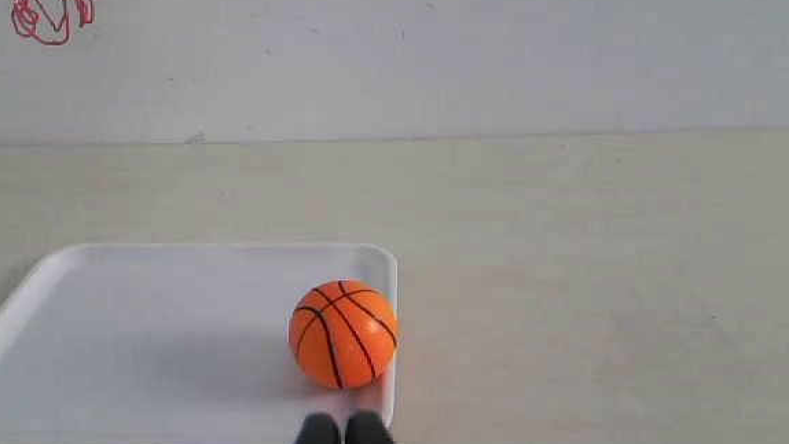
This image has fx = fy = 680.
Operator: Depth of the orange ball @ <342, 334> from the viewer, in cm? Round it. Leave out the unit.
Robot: 35
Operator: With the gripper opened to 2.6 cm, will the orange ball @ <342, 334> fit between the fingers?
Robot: Nope
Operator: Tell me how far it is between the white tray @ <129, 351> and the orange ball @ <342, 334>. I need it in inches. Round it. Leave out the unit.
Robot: 6
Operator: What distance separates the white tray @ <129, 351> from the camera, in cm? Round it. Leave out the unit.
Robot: 43
